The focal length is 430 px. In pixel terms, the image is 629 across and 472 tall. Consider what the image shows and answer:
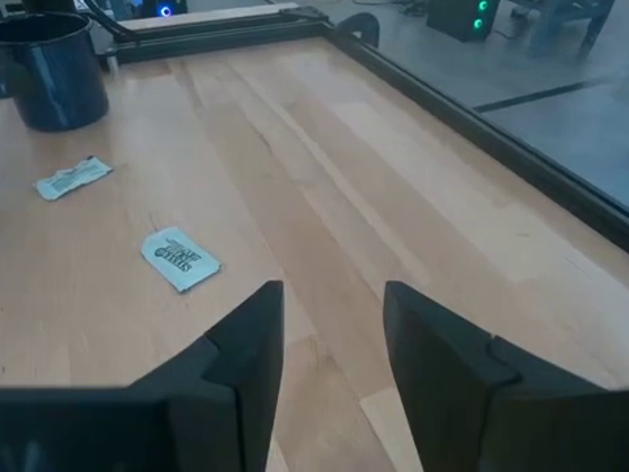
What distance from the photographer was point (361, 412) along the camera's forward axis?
0.751ft

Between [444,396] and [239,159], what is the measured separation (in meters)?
0.356

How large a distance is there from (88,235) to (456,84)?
9.541 feet

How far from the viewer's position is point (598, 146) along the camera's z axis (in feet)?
7.647

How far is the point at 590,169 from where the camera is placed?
7.044 ft

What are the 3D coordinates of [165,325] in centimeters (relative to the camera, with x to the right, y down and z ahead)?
(-9.2, 5.6, 26.2)

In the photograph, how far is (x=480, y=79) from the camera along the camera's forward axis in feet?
9.525

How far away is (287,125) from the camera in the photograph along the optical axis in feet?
1.494

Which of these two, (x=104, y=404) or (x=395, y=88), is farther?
(x=395, y=88)

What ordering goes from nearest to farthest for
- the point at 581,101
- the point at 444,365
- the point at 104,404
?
the point at 104,404 < the point at 444,365 < the point at 581,101

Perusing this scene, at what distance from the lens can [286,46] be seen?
630 mm

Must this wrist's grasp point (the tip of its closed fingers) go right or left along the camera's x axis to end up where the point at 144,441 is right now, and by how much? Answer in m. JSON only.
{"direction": "left", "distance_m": 0.022}

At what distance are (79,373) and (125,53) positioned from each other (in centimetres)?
46.9

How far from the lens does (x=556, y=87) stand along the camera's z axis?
2.851 m

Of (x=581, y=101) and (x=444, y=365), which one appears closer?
(x=444, y=365)

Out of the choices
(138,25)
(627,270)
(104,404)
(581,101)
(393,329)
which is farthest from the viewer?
(581,101)

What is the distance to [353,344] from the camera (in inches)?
10.22

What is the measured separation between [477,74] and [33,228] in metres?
3.150

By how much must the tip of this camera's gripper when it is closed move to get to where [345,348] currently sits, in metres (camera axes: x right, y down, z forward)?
(0.011, 0.049, 0.148)

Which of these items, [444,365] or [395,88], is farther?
[395,88]

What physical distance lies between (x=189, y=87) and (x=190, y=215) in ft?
0.812

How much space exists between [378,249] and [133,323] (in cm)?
17.6

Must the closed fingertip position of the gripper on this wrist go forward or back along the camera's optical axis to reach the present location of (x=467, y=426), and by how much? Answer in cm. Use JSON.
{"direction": "back", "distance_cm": 4.3}

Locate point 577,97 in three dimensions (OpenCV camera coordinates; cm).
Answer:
(168.4, -88.6, 277.2)

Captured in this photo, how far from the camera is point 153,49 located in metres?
0.572

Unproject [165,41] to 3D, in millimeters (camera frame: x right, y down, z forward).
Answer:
(-205, -268, 581)

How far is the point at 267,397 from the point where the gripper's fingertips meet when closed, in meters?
0.036
